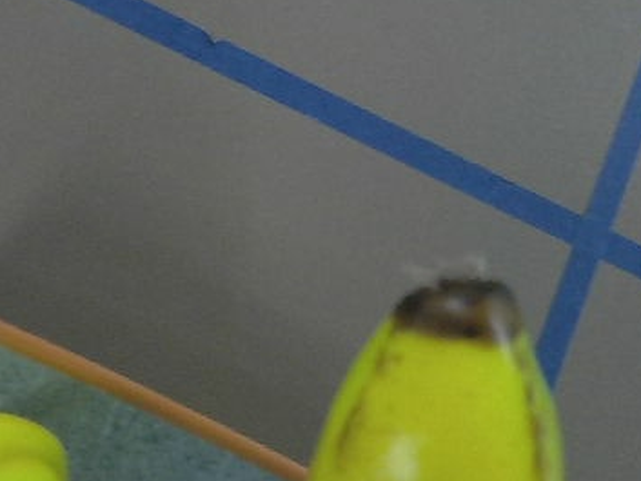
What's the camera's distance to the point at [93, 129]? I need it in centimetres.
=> It's 24 cm away.
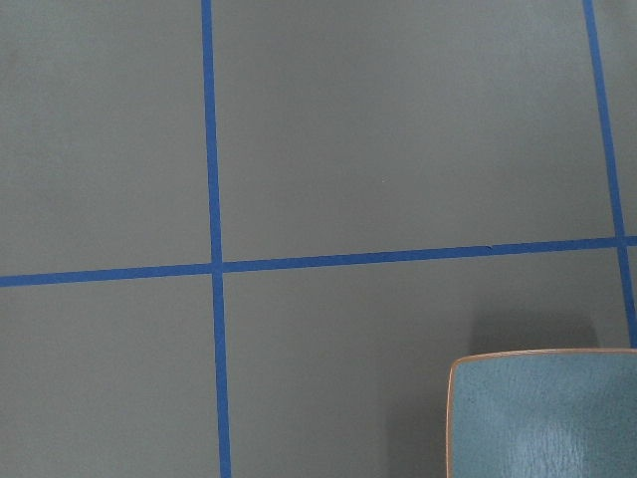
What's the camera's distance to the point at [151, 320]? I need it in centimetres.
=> It's 44 cm away.
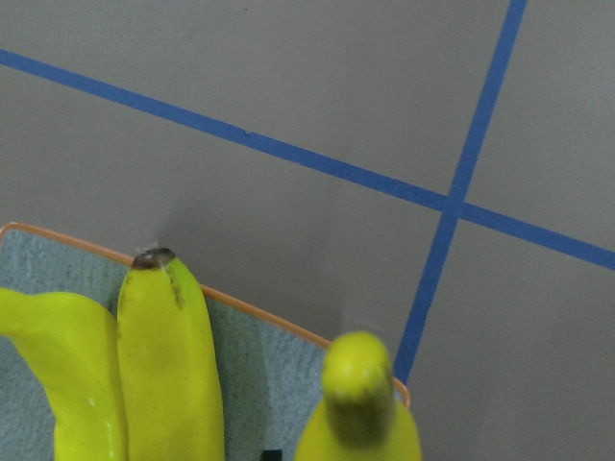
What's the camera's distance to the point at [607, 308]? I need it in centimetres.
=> It's 25 cm away.
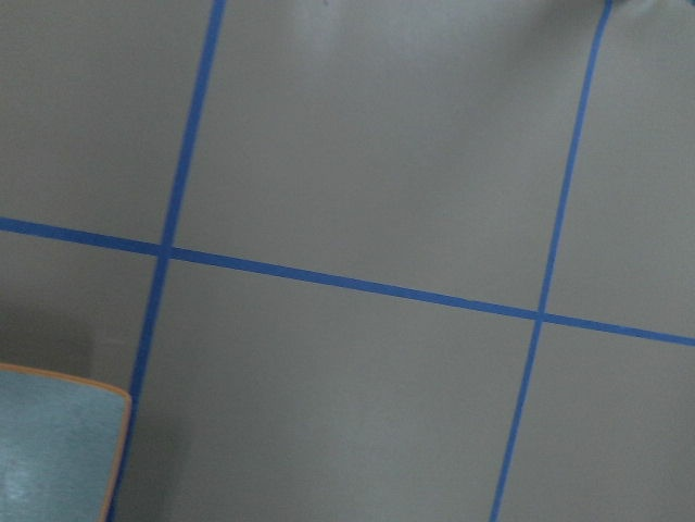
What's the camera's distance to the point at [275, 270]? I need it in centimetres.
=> It's 46 cm away.
